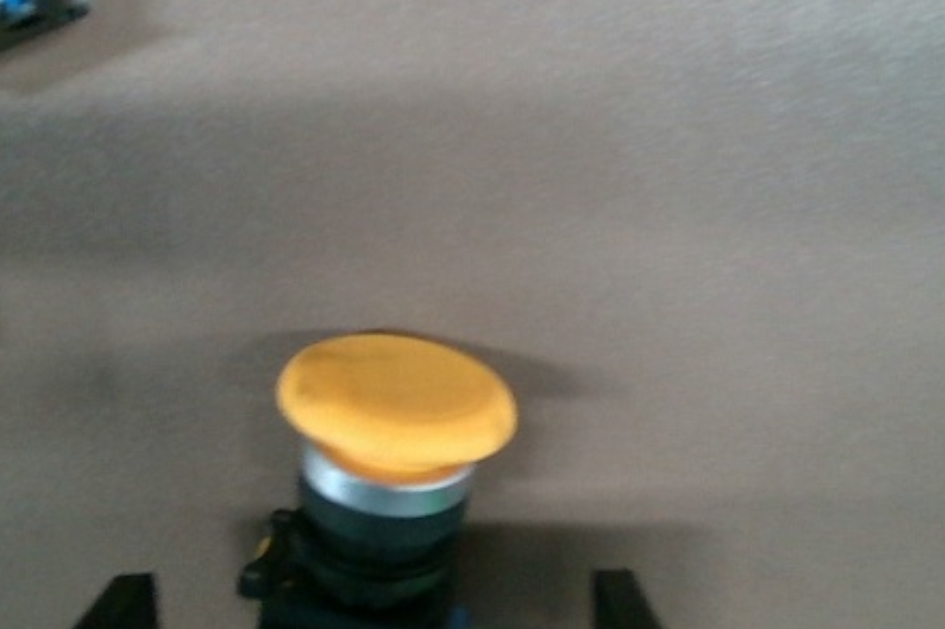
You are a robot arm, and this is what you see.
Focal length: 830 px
Give the end-effector-frame move to the yellow-capped button at pixel (376,524), all three parts. In inches, please.
Answer: 0.1 to the right, 1.0 up, 1.1 back
